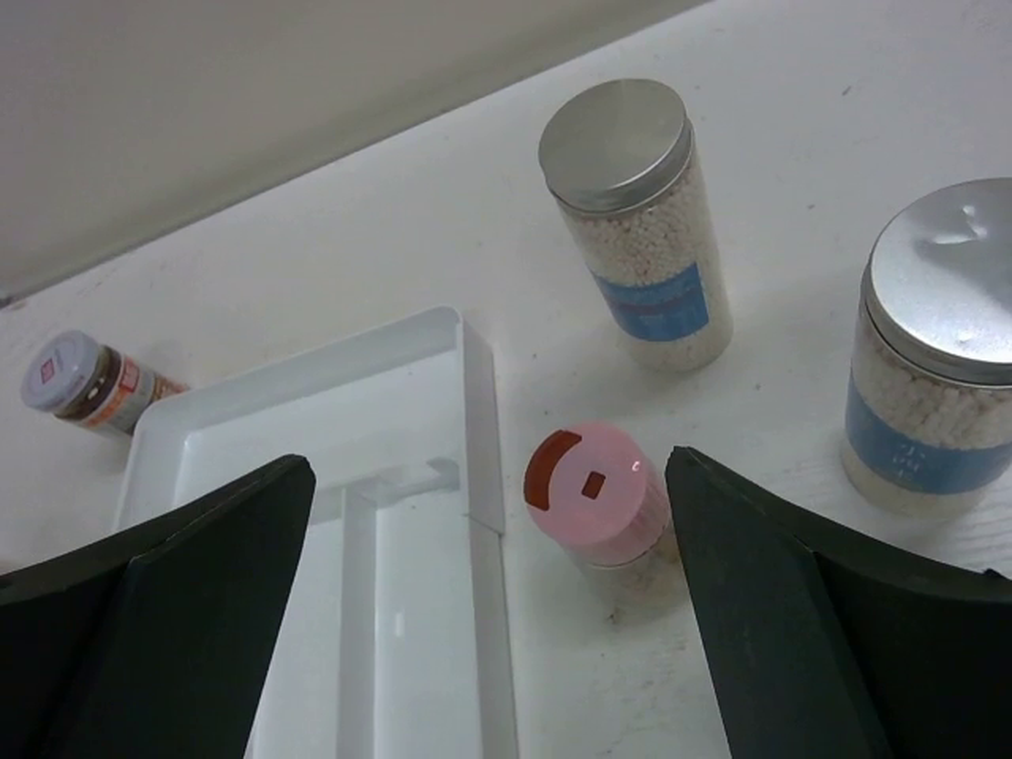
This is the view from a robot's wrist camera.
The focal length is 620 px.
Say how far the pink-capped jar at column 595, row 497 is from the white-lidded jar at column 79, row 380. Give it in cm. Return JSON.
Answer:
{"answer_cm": 38.8}
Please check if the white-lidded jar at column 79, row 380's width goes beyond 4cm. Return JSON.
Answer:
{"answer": true}
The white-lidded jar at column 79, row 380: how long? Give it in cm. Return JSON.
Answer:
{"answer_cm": 8.2}
